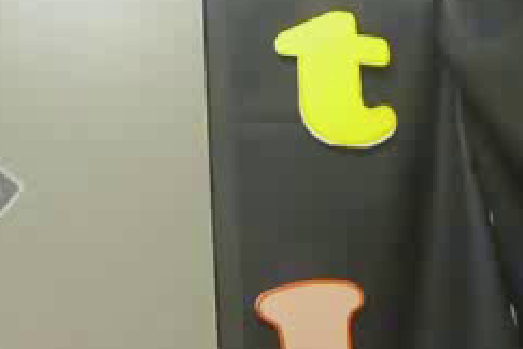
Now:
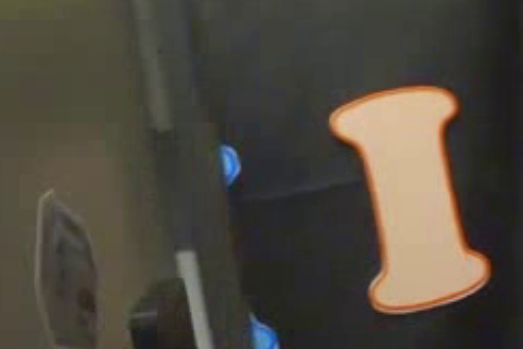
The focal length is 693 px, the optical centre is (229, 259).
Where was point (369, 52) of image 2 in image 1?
[295, 246]
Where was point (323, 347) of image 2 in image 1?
out of view
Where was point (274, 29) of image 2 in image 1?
hidden
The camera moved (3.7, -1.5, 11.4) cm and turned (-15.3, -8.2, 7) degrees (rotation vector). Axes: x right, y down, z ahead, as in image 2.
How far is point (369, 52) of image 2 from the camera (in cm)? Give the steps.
Match in image 1: (295, 246)
Lens distortion: too large to triangulate
Depth ≈ 75.1 cm
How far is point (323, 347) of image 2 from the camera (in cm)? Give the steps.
Match in image 1: out of view, so can't triangulate
Depth ≈ 80.0 cm
